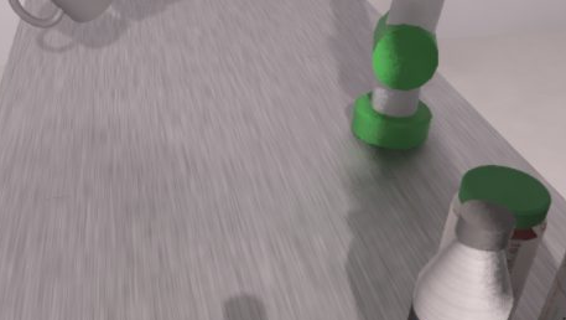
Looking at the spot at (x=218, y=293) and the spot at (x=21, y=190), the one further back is the spot at (x=21, y=190).
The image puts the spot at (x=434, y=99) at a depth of 0.883 metres.
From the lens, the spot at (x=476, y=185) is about 0.430 metres away.
